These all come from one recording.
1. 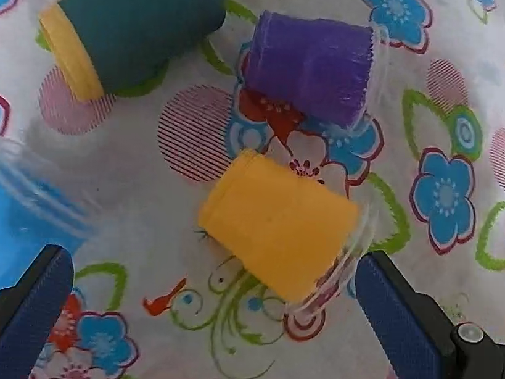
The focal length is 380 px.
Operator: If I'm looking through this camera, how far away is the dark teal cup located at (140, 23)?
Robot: approx. 21.2 cm
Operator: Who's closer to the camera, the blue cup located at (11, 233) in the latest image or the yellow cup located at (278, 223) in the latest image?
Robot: the blue cup
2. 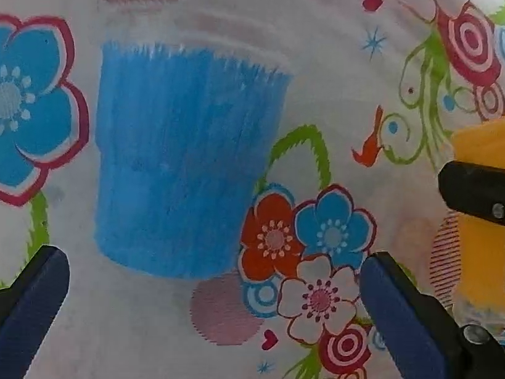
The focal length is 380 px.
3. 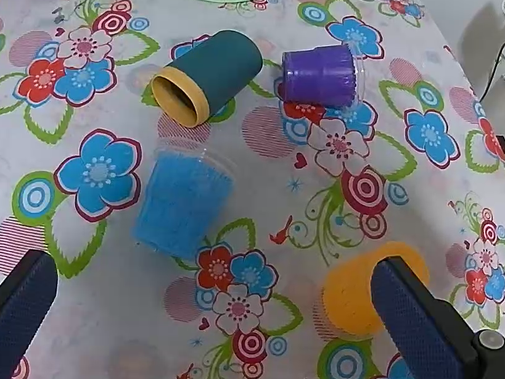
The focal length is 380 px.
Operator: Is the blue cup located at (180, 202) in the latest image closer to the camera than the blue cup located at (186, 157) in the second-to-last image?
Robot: no
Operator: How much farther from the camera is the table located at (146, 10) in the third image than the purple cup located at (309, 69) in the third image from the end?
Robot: 28.3 cm
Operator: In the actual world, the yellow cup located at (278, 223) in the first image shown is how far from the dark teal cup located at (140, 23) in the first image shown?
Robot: approx. 13.7 cm
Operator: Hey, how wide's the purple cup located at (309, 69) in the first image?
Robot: approx. 7.4 cm
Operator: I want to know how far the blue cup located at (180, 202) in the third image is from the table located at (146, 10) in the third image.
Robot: approx. 31.9 cm
